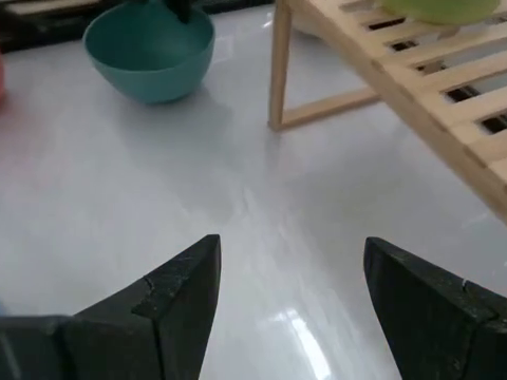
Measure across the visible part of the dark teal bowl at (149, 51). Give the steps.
Physical size ≈ 15.0 cm
Opposite edges: (83, 36), (209, 64)
Size in pixels = √((209 − 83)² + (64 − 36)²) = 129 px
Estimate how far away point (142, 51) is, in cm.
46.2
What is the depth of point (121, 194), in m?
0.37
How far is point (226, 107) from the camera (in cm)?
46.5
